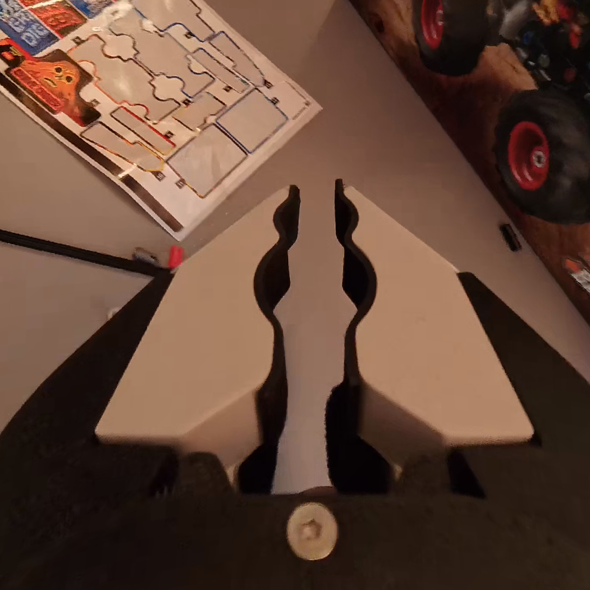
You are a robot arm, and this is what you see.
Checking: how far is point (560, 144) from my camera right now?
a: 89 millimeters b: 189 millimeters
b

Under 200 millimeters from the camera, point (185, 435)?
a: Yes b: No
a

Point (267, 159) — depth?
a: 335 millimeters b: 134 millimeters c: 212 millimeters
c

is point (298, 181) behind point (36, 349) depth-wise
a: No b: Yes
b

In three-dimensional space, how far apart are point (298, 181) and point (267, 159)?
19 millimeters

